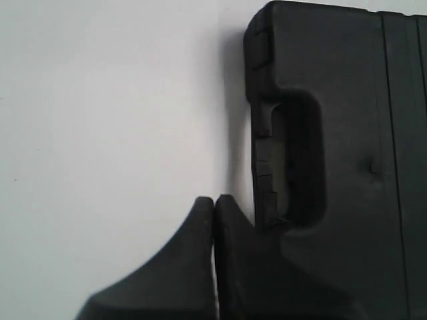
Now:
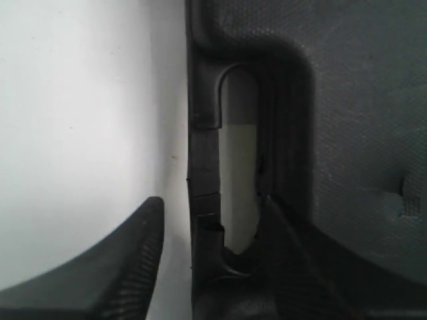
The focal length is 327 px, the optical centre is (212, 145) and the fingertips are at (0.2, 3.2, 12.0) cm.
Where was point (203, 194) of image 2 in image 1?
[263, 175]
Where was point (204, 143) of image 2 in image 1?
[262, 146]
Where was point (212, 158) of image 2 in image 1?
[267, 154]
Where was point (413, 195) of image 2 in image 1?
[377, 171]
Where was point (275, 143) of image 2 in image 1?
[301, 146]
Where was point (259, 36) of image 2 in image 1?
[295, 89]
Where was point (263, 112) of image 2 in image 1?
[292, 131]
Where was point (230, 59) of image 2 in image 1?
[277, 101]
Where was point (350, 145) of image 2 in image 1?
[342, 143]
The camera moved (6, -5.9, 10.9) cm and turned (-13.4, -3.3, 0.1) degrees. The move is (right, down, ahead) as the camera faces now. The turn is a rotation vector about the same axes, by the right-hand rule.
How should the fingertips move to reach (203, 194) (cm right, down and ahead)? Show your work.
Same point in image 1: (263, 175)
Lens distortion: small
Corrected for the turn = (263, 175) rotated by (13.4, 3.3, -0.1) degrees = (283, 98)
Shift in y = 98 − 194 = -96 px
Pixels from centre = 98 − 145 = -47 px
Depth = (focal length × move down − pixels from centre × move ahead) ÷ shift = (327 × (-5.9) − (-47) × 10.9) ÷ (-96) = (-1929.3 − (-512.3)) ÷ (-96) = -1417 ÷ (-96) = 14.8 cm
Right of the camera = (x − centre x) × depth ÷ focal length = (203 − 212) × 14.8 ÷ 327 = -0.4 cm
Down from the camera = (y − centre y) × depth ÷ focal length = (194 − 145) × 14.8 ÷ 327 = 2.2 cm
Offset = (right, down, depth) − fingertips = (-0.4, 2.2, 14.8) − (0.2, 3.2, 12.0) = (-0.6, -1.0, 2.8) cm
Would the fingertips close on that exact spot? no
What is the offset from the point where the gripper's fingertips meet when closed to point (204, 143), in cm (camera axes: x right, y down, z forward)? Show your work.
Same point in image 1: (262, 146)
Lens distortion: small
Corrected for the turn = (262, 146) rotated by (13.4, 3.3, -0.1) degrees = (283, 68)
Shift in x = 283 − 204 = 79 px
Pixels from centre = 283 − 212 = 71 px
Depth = (focal length × move right − pixels from centre × move ahead) ÷ shift = (327 × 6 − 71 × 10.9) ÷ 79 = (1962 − 773.9) ÷ 79 = 1188.1 ÷ 79 = 15.0 cm
Right of the camera = (x − centre x) × depth ÷ focal length = (204 − 212) × 15.0 ÷ 327 = -0.4 cm
Down from the camera = (y − centre y) × depth ÷ focal length = (143 − 145) × 15.0 ÷ 327 = -0.1 cm
Offset = (right, down, depth) − fingertips = (-0.4, -0.1, 15.0) − (0.2, 3.2, 12.0) = (-0.6, -3.3, 3.0) cm
Would the fingertips close on that exact spot? no
